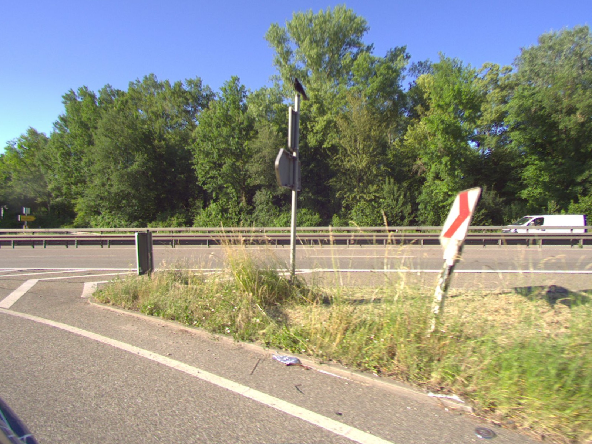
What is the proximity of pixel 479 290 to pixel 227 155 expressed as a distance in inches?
1360

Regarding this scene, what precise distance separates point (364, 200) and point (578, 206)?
19717 millimetres

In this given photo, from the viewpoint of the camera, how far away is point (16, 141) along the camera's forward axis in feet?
193

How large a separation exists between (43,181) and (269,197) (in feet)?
151

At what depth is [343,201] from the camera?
39.0 m

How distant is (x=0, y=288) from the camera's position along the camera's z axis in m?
8.08

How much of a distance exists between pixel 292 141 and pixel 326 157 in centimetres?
3952

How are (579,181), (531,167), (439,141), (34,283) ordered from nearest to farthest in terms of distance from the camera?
(34,283) < (439,141) < (579,181) < (531,167)

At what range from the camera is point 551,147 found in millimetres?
41509

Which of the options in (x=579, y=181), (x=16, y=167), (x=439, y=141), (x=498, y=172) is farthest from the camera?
(x=16, y=167)

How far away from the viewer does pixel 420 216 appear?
36994 millimetres

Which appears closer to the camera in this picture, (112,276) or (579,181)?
(112,276)

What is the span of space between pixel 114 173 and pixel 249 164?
1568 cm

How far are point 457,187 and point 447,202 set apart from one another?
1.76 m

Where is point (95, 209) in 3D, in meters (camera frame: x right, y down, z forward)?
(-29.11, -1.75, 52.93)

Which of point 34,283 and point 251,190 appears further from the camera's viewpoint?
point 251,190

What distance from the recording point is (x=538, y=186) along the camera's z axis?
137 feet

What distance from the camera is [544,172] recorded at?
1612 inches

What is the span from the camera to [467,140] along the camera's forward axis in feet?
112

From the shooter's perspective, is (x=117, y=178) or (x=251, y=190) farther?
(x=251, y=190)

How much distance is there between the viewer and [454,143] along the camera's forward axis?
114 feet

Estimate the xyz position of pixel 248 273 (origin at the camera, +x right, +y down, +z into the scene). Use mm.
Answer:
(-1337, 1379, 10219)

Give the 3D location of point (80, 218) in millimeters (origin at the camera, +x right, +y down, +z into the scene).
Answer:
(-30132, -427, 50892)
